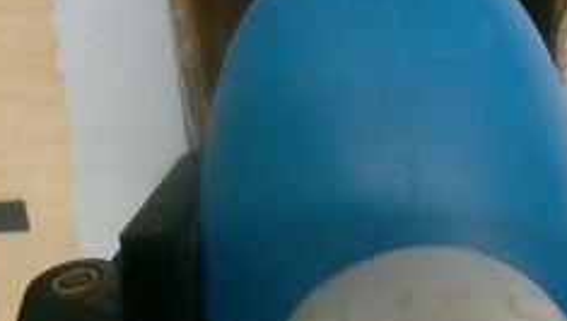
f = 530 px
> Camera-to-blue bottle at (394, 97) range, in cm? Use a full sentence.
The camera is separated from the blue bottle at (394, 97) by 7.3 cm.
> Camera-to-point (329, 37) range, in cm? Tell me briefly.
The camera is separated from point (329, 37) by 7.7 cm.
> Camera-to-point (244, 143) range, in cm? Tell me briefly.
The camera is separated from point (244, 143) by 7.7 cm.
